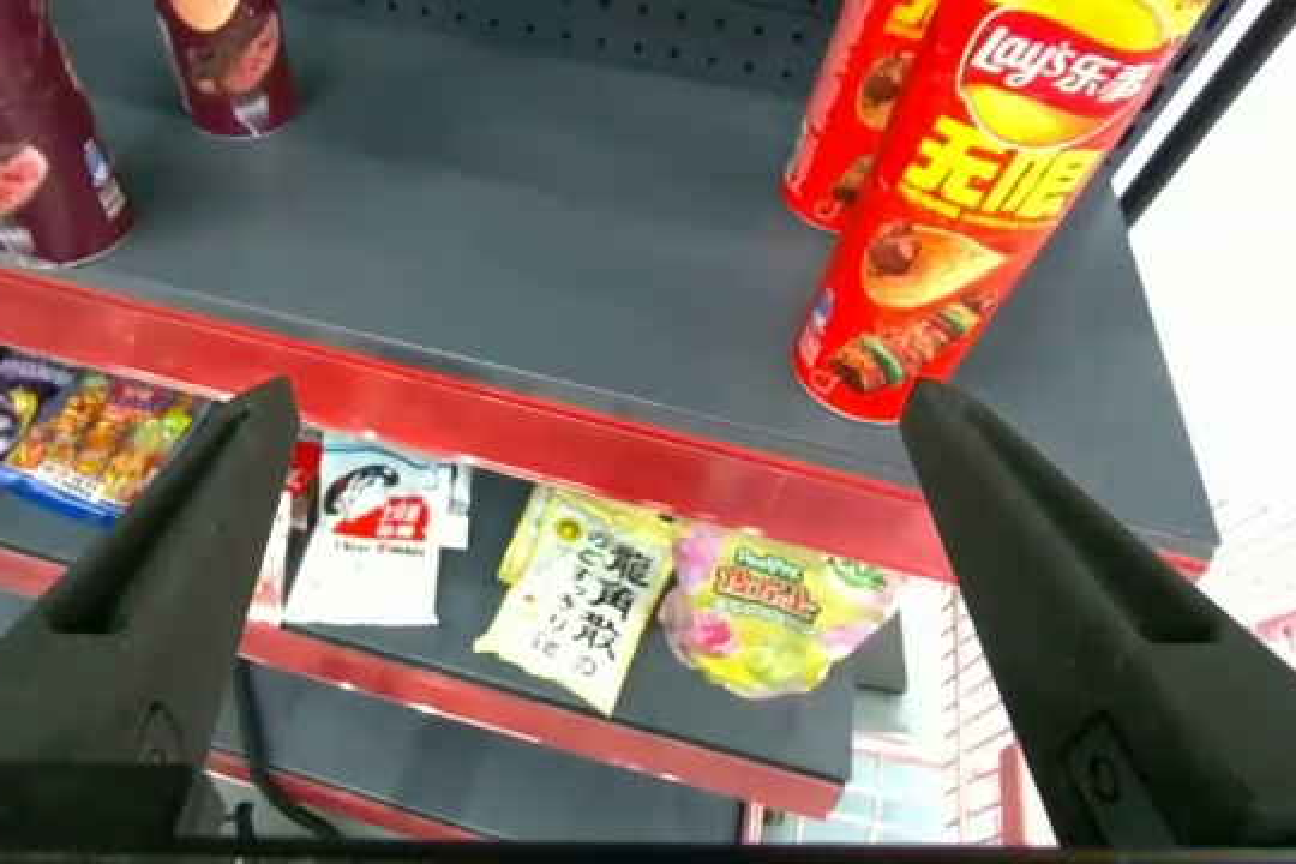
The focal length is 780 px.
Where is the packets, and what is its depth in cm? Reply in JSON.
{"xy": [596, 589], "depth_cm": 72.3}
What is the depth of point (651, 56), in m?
0.53
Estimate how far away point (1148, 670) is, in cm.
7.2
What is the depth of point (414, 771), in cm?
103.1
